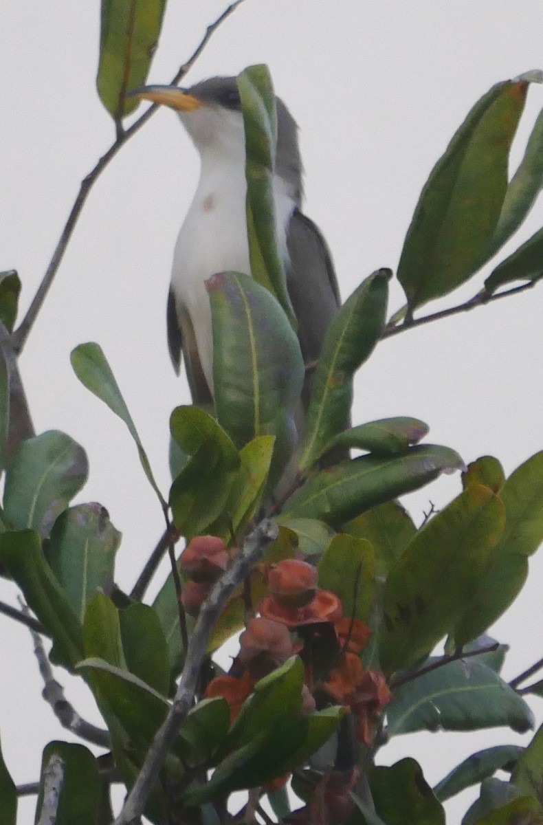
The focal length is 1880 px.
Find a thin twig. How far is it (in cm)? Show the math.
Pixel: (456, 309)
Edges: (381, 335), (535, 281)
Apparent size = √((535 − 381)² + (335 − 281)²) = 163 px
Real size ≈ 6.3 cm
Depth = focal length × real size ÷ apparent size = 1880 × 6.3 ÷ 163 = 72.7 cm
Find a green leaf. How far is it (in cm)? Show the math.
Pixel: (262, 182)
Edges: (254, 66), (291, 323)
Apparent size = √((291 − 254)² + (323 − 66)²) = 260 px
Real size ≈ 9.5 cm
Depth = focal length × real size ÷ apparent size = 1880 × 9.5 ÷ 260 = 68.7 cm
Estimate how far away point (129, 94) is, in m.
0.78
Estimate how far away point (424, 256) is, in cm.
70.3
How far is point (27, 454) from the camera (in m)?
0.69
